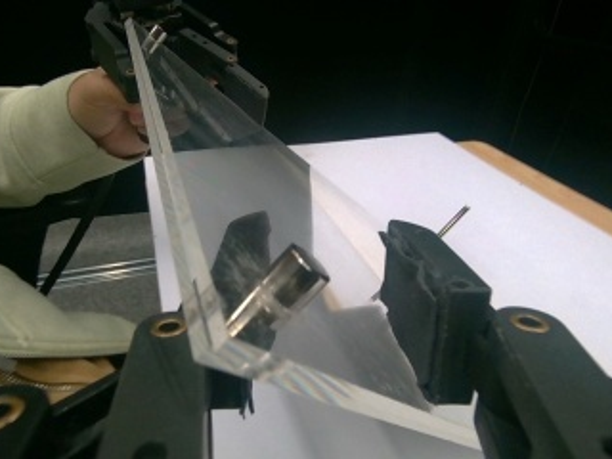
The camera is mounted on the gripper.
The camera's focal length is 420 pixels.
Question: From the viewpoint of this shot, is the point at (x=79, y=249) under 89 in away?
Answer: Yes.

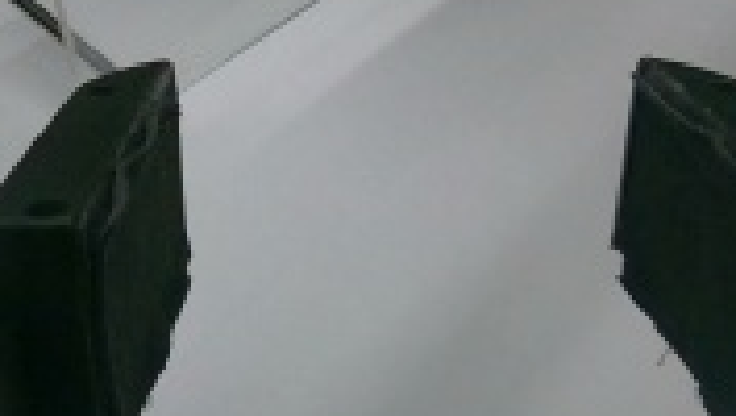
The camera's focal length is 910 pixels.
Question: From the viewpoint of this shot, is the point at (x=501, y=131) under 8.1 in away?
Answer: No.

